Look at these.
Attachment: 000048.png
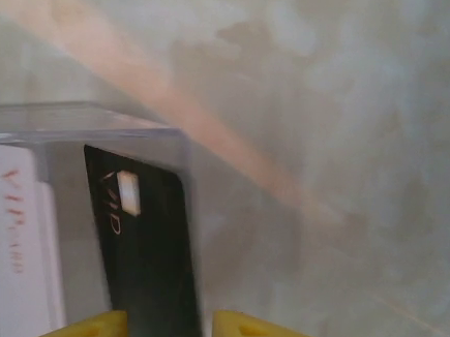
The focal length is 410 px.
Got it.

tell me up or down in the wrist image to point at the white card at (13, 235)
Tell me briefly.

Up in the wrist-cam view.

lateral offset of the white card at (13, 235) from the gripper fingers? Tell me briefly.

4.2 centimeters to the left.

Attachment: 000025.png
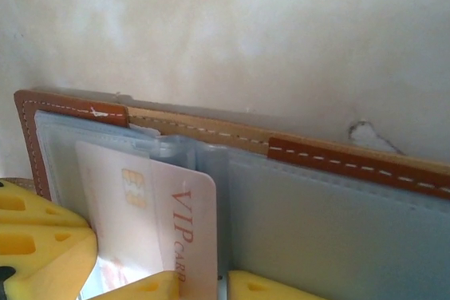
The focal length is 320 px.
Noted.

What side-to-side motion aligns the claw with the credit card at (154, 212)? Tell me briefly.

Roughly 1.4 centimeters to the left.

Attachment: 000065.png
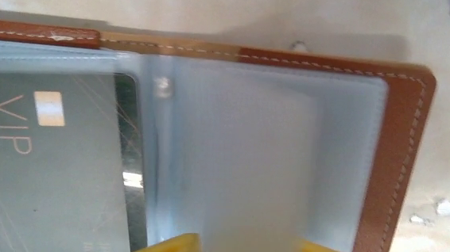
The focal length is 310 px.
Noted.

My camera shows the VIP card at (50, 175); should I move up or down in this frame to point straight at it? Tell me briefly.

Up, as the camera sees it.

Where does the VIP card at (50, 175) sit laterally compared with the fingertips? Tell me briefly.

Best guess: 6.1 centimeters to the left.

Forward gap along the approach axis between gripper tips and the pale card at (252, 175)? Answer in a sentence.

It's 2.0 centimeters.

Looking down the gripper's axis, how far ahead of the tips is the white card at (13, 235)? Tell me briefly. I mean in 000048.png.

2.3 centimeters.

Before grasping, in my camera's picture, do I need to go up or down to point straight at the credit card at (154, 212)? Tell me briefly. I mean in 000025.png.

Up, in its own frame.

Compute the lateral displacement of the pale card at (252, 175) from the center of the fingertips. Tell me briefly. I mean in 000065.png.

Probably 0.6 centimeters to the right.

